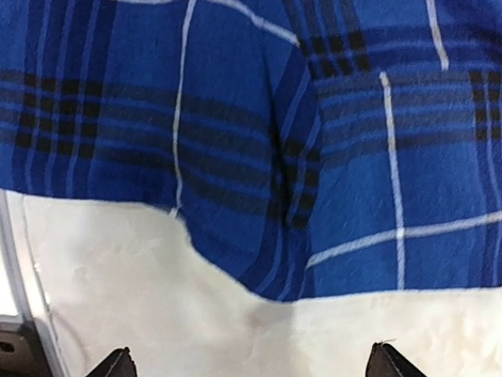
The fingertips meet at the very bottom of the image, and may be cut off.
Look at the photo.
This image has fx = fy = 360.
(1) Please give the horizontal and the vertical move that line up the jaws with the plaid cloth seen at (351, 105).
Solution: right by 0.040 metres; up by 0.057 metres
